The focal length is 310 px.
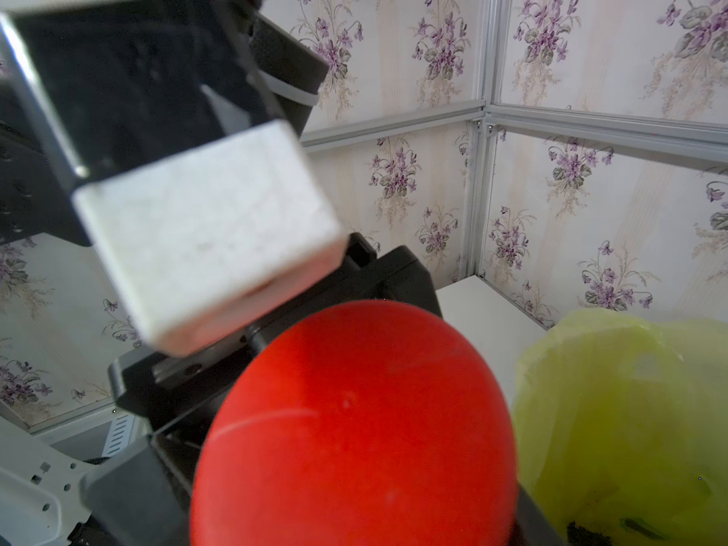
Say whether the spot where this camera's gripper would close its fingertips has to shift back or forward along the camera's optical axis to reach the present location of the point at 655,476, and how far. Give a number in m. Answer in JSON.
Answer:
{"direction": "forward", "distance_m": 0.166}

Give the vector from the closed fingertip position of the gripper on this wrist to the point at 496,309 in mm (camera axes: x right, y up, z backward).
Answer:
(307, -29, -612)

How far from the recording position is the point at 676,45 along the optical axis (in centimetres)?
38.3

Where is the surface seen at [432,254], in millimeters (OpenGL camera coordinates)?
(179, 45, -797)

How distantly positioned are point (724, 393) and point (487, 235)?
58.8 centimetres

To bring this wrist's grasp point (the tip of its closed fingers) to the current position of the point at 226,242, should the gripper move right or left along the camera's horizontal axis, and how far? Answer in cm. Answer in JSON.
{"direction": "left", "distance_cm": 2.2}

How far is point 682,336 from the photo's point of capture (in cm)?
22.6

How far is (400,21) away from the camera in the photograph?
53.3 centimetres

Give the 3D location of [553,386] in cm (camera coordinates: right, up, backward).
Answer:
(14.4, -8.0, -22.9)

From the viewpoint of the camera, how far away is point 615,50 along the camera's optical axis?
437 mm

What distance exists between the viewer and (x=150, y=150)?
0.151ft

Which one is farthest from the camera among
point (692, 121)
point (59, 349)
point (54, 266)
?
point (59, 349)

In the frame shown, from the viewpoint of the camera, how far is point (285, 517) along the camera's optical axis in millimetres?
53

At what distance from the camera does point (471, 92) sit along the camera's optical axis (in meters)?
0.637

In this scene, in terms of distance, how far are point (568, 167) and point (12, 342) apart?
1.001 meters

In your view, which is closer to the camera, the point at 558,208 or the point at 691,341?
the point at 691,341

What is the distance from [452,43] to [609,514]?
2.296ft

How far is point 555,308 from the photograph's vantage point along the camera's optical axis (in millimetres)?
646

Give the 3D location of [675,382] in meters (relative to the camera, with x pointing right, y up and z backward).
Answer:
(0.239, -0.079, -0.230)

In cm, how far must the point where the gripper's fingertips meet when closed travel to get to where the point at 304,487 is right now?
4.6

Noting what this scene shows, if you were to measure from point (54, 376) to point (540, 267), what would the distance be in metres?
0.974

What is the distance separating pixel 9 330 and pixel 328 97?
645 mm

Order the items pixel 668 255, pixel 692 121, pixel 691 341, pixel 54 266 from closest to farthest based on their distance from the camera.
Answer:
1. pixel 691 341
2. pixel 692 121
3. pixel 668 255
4. pixel 54 266

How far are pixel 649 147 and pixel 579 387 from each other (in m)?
0.372

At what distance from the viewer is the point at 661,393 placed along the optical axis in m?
0.239

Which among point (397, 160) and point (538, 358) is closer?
point (538, 358)

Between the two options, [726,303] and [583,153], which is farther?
[583,153]
